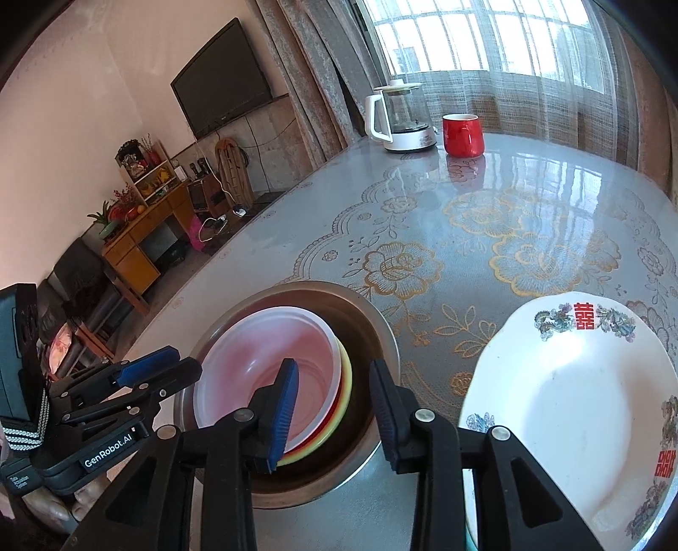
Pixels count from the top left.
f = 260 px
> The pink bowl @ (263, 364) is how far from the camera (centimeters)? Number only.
21.4
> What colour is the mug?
red
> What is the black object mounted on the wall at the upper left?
television
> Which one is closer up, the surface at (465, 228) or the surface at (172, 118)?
surface at (465, 228)
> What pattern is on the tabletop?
gold and grey flowers
